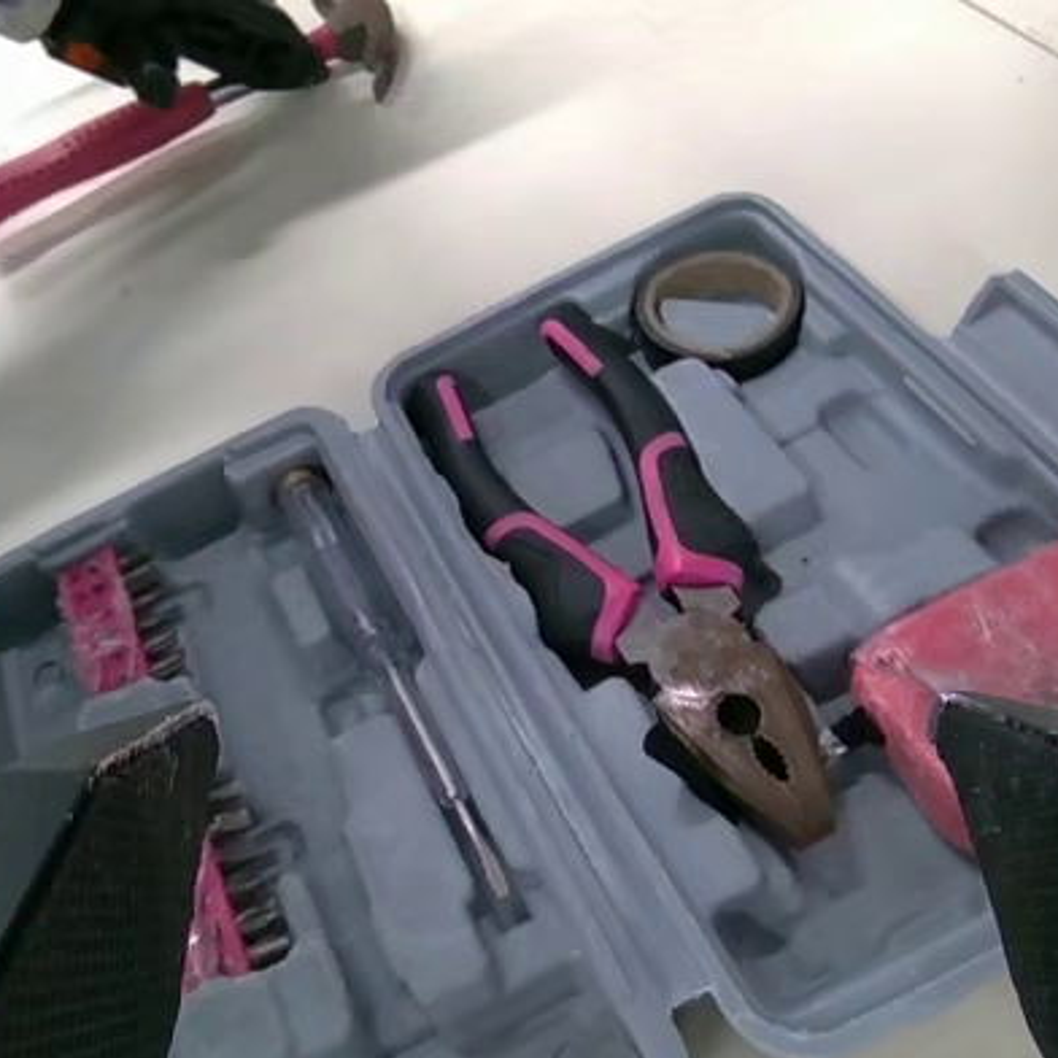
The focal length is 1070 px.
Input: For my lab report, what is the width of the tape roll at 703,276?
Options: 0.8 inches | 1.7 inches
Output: 1.7 inches
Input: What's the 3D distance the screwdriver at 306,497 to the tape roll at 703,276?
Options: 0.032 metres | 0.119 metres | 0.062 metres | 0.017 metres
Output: 0.119 metres
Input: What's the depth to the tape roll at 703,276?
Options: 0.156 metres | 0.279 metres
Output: 0.279 metres
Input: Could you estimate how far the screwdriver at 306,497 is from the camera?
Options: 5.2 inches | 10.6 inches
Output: 10.6 inches
